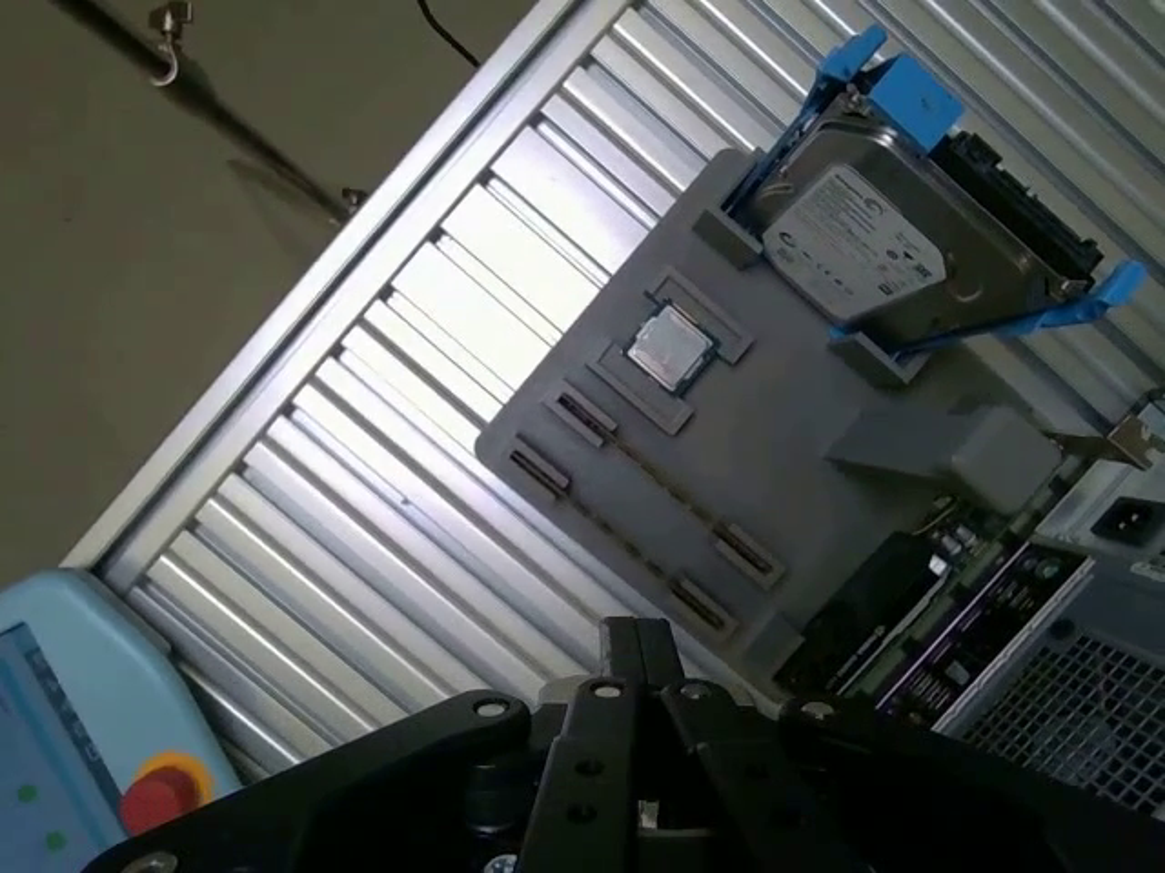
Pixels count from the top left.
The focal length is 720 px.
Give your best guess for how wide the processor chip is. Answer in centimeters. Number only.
3.6
